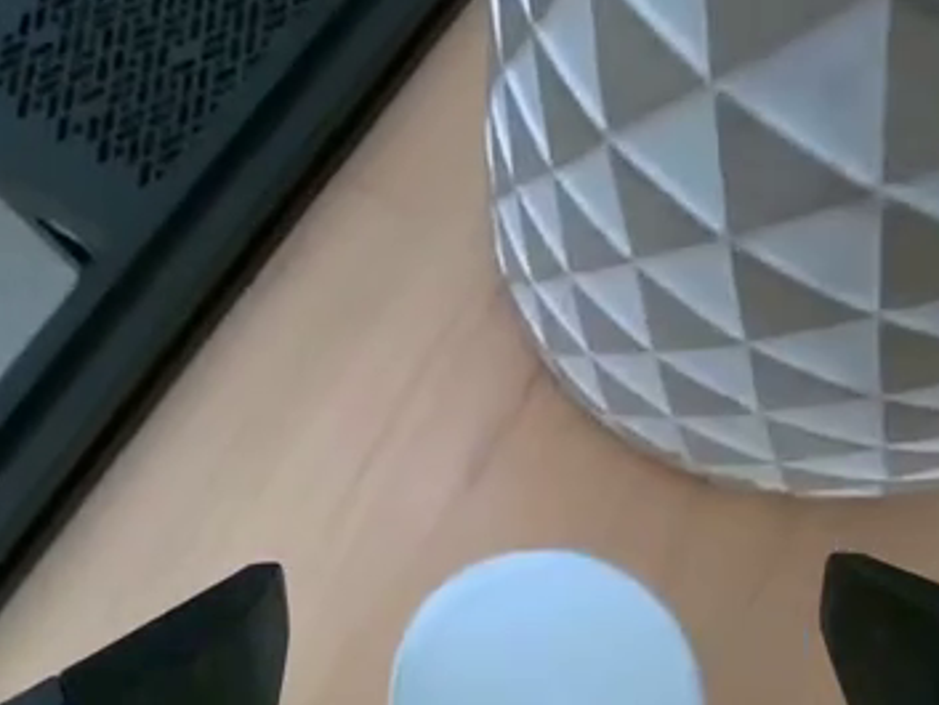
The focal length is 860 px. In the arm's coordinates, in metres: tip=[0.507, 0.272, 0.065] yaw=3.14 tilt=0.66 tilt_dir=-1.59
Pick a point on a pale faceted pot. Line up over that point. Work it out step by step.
Pale faceted pot: pixel (897, 243)
Spot straight below the gripper: (549, 585)
Offset right in the picture: about 0.028 m
Offset up in the picture: about 0.024 m
Picture right, in the arm's axes = (cos(yaw), sin(yaw)) = (cos(3.14), sin(3.14)) = (-1.000, 0.002)
Picture up, in the arm's axes = (-sin(yaw), cos(yaw)) = (-0.002, -1.000)
Move = offset right * picture right + offset up * picture up = 0.028 * (-1.000, 0.002) + 0.024 * (-0.002, -1.000) = (-0.028, -0.024) m
New position = tip + move = (0.507, 0.272) + (-0.028, -0.024) = (0.479, 0.248) m
Distance to move = sqrt((-0.028)^2 + (-0.024)^2) = 0.037 m
Lined up to begin with (within 0.02 m)? 0.037 >= 0.02, so no
